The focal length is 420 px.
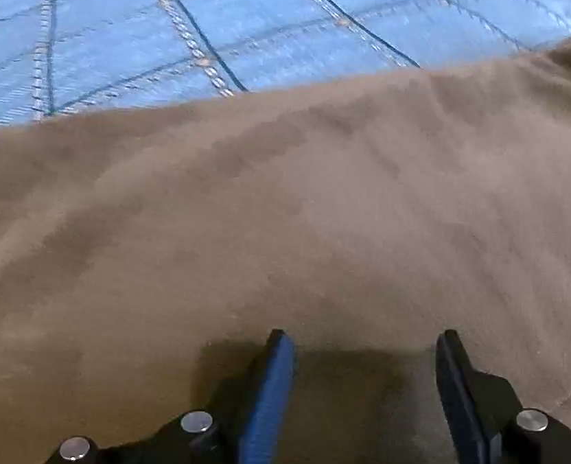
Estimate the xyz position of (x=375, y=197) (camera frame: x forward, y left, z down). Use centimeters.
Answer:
(16.5, -3.6, -1.4)

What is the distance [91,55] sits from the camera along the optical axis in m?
0.31

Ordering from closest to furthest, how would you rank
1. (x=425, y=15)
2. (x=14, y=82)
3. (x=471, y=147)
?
(x=471, y=147), (x=14, y=82), (x=425, y=15)

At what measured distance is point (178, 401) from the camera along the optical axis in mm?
125

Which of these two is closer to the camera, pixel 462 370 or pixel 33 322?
pixel 462 370

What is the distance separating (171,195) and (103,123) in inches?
2.56

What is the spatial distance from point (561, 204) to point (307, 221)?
0.12m

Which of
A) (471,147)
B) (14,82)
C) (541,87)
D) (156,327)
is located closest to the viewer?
(156,327)

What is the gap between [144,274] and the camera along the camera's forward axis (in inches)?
5.89

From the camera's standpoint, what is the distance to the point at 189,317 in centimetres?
14.0

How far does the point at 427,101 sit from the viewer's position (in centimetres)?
19.6

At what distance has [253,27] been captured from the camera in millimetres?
326

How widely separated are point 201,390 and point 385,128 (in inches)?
5.34

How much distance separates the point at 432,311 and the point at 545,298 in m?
0.05

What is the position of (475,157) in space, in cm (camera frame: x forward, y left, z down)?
(17.7, -8.6, -3.5)

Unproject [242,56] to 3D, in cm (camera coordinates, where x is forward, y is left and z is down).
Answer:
(29.9, 3.6, -13.1)

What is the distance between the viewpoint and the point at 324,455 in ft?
0.38

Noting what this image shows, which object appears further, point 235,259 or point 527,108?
point 527,108

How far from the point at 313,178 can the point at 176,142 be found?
0.216ft

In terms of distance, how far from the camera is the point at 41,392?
0.12 meters

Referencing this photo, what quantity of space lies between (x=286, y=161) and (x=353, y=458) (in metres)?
0.12

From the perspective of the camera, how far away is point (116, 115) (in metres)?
0.20

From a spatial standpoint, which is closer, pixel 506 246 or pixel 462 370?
pixel 462 370
